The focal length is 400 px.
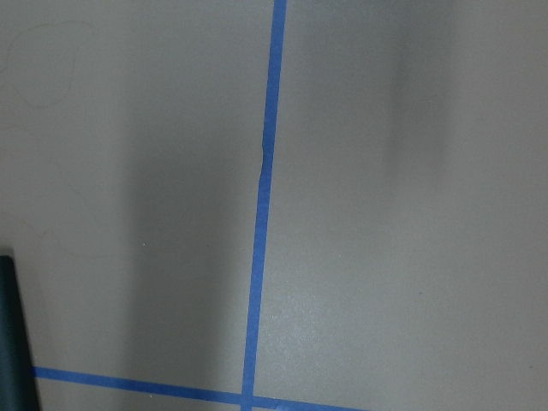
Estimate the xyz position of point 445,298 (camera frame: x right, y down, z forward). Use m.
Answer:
(0.139, 0.076, 0.320)

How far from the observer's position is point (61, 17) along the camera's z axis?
326mm

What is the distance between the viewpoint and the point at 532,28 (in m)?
0.296

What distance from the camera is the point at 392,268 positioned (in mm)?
321

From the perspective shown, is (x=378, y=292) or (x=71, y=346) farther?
(x=71, y=346)

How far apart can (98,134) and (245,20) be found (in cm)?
15.3

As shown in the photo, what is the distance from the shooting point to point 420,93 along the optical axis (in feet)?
1.008

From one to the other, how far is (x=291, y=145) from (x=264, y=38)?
87 mm

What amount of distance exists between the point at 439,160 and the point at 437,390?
190 mm

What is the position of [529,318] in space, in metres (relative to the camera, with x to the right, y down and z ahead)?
(0.205, 0.091, 0.315)

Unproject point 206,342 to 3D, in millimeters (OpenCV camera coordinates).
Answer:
(-58, 119, 340)

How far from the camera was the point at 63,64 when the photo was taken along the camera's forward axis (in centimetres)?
33.0

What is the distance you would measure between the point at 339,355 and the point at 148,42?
30.3 cm

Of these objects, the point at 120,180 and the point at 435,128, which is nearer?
the point at 435,128

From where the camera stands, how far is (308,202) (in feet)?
1.057

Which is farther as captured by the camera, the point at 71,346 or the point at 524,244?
the point at 71,346

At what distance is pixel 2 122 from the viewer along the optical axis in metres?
0.339

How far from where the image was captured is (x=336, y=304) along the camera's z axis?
0.328 m

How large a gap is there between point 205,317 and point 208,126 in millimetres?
162

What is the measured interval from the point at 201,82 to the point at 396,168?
0.563ft

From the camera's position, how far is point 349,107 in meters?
0.313
